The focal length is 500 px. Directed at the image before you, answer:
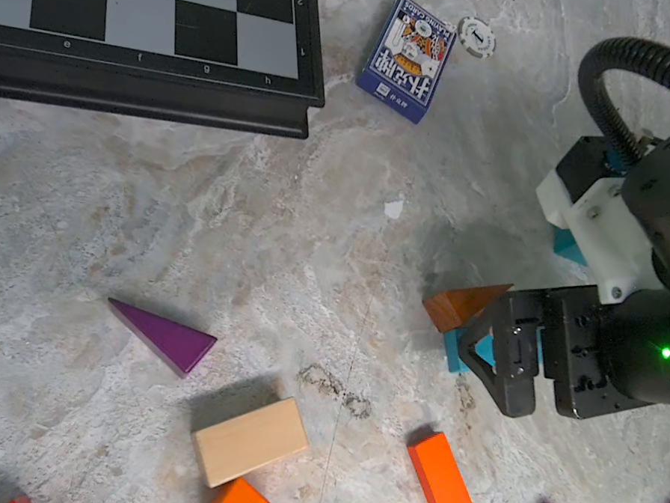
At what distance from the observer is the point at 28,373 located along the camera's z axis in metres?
0.27

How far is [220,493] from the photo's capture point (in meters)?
0.27

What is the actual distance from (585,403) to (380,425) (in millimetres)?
126

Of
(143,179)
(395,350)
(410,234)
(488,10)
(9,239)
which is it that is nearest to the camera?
(9,239)

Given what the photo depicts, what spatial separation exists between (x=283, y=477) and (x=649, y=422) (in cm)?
31.5

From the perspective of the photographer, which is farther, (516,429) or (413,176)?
(413,176)

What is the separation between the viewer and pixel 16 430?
0.855 ft

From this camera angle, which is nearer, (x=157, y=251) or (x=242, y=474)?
(x=242, y=474)

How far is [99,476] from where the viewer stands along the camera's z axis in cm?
26.7

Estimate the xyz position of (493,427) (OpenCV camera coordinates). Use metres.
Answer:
(0.116, 0.122, 0.360)

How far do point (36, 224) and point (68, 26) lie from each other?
0.357 ft

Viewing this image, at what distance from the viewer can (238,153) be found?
35.7 centimetres

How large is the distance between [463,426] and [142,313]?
229 millimetres

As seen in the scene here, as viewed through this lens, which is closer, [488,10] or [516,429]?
[516,429]

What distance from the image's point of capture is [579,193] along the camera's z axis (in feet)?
0.94

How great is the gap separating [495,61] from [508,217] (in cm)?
14.6

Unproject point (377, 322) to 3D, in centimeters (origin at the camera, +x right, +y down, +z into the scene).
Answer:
(3.0, 4.8, 35.4)

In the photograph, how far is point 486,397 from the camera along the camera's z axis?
365 millimetres

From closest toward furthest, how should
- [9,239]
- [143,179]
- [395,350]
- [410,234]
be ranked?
[9,239]
[143,179]
[395,350]
[410,234]

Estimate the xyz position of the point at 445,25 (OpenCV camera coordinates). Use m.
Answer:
(0.093, -0.176, 0.439)

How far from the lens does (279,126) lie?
0.37m

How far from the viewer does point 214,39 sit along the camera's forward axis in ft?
1.09

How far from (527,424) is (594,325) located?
124 mm
